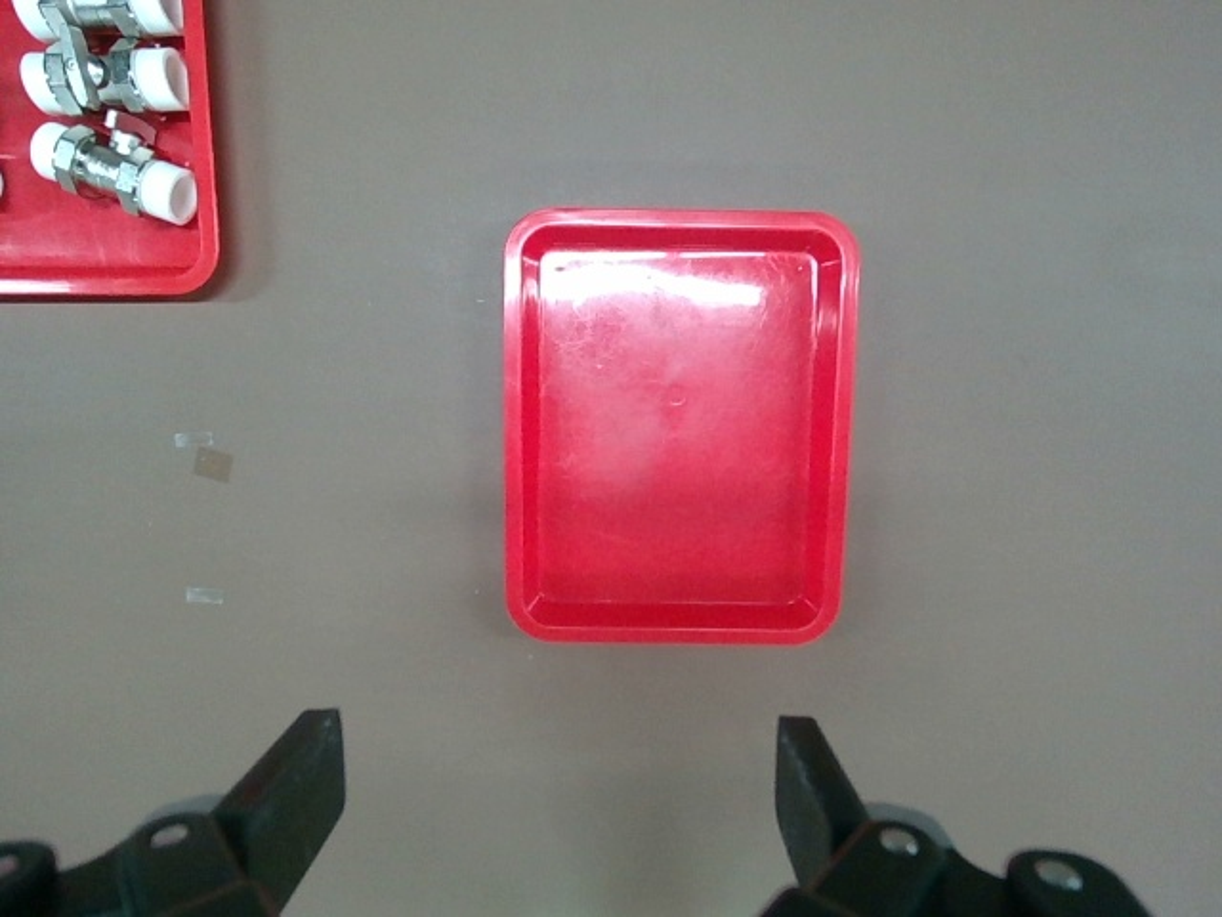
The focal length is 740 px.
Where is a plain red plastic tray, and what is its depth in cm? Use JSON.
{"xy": [823, 421], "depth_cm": 57.9}
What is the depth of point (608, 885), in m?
0.653
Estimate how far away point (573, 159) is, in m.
0.565
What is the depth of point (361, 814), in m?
0.644
